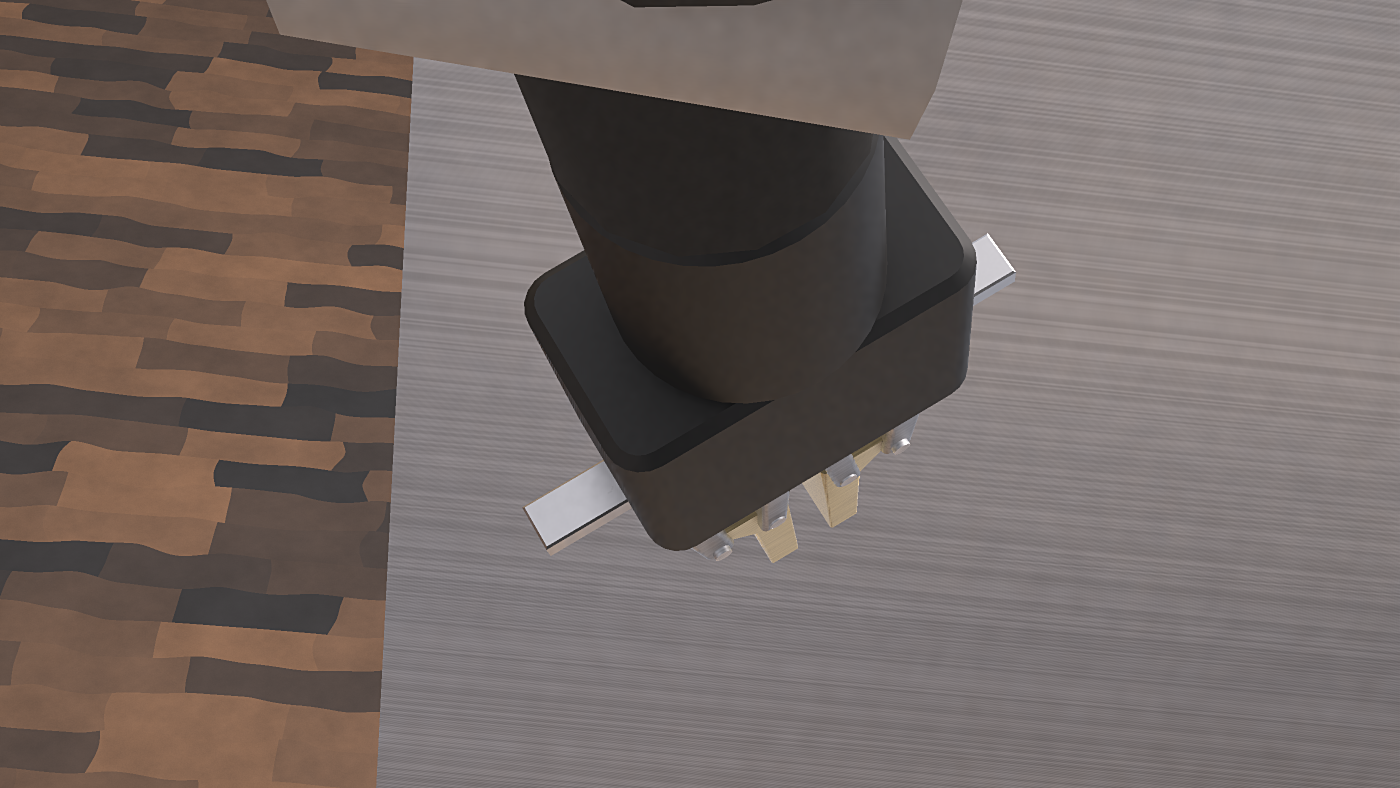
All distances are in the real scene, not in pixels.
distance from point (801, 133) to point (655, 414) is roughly 10 cm
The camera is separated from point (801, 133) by 23 cm.
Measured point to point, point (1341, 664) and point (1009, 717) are 15 cm apart.
